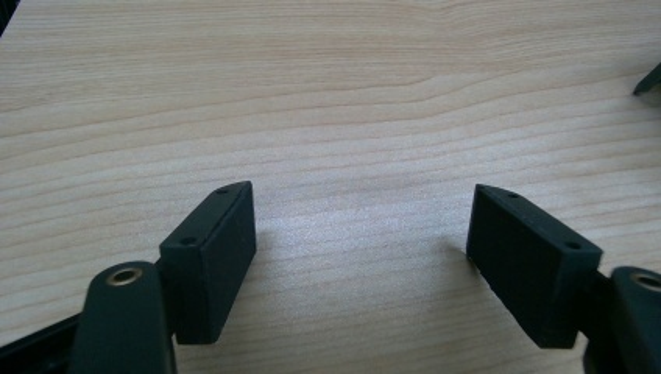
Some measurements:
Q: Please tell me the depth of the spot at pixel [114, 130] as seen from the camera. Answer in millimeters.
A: 131mm
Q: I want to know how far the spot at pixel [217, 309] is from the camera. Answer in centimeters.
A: 6.9cm
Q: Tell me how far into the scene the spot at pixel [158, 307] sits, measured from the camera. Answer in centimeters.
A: 5.4cm
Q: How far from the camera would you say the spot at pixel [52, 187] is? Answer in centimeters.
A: 11.8cm
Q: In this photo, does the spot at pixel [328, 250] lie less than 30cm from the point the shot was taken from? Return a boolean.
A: True
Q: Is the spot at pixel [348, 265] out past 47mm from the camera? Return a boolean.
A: True
